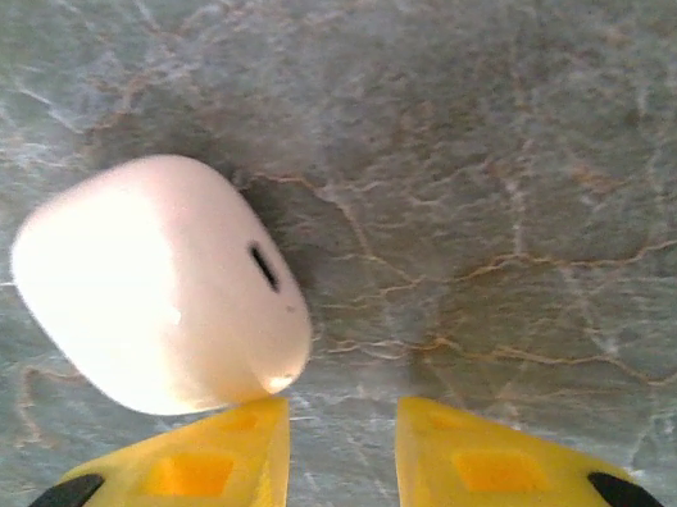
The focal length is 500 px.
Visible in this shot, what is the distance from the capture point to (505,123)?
63mm

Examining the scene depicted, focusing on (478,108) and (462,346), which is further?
(462,346)

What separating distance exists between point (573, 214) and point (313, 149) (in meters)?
0.037

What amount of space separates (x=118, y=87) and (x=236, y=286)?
3.7 cm

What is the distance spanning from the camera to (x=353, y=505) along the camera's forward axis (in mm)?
130

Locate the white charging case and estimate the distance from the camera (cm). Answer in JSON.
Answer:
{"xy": [157, 281], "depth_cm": 7.1}

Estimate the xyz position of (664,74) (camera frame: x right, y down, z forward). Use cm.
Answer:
(3.6, -2.0, 5.4)

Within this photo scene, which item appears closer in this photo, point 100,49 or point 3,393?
point 100,49

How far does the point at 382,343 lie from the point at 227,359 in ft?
0.096

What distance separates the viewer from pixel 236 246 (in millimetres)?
75

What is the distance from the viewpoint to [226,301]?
74mm

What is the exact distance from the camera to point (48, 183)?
96 mm

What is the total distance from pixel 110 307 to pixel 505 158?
0.061 m

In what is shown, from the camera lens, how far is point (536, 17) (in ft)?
0.179

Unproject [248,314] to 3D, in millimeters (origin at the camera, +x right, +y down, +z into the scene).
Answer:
(-14, 9, 76)

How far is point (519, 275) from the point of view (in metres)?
0.075

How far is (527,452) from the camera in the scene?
0.070 m
